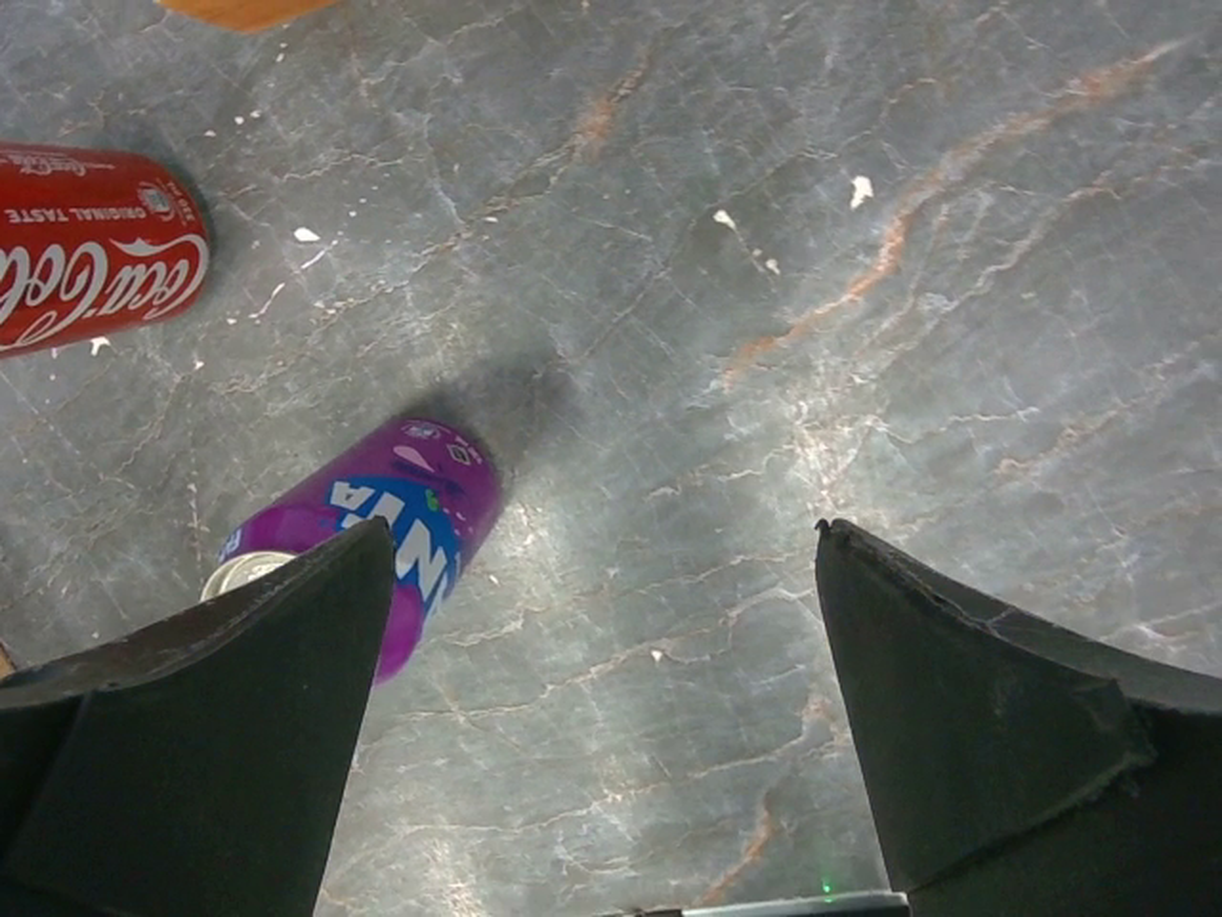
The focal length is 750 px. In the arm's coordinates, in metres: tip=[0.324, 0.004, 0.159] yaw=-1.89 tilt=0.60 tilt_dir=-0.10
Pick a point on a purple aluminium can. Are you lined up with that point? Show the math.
Purple aluminium can: at (417, 476)
Where the gripper would land if lowered straight down: (658, 390)
Error right in the picture: about -0.078 m
Error up in the picture: about -0.020 m
Picture right, in the arm's axes = (cos(yaw), sin(yaw)) = (cos(-1.89), sin(-1.89)) = (-0.314, -0.949)
Picture up, in the arm's axes = (-sin(yaw), cos(yaw)) = (0.949, -0.314)
Move = error right * picture right + error up * picture up = -0.078 * (-0.314, -0.949) + (-0.020) * (0.949, -0.314) = (0.006, 0.080) m
New position = tip + move = (0.324, 0.004) + (0.006, 0.080) = (0.330, 0.084) m
Length of the move = sqrt(0.006^2 + 0.080^2) = 0.080 m
Lined up (within 0.02 m)? 0.080 >= 0.02, so no
